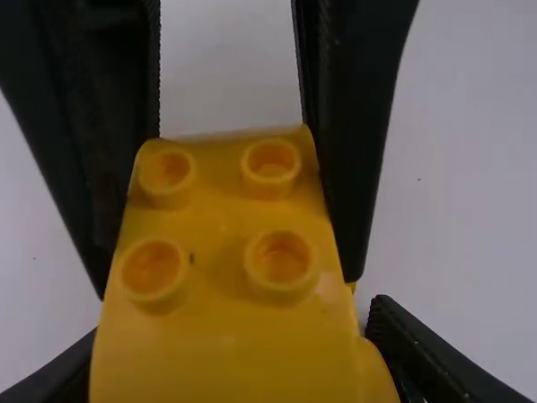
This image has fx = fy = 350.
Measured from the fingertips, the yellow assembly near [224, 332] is 5 centimeters away.
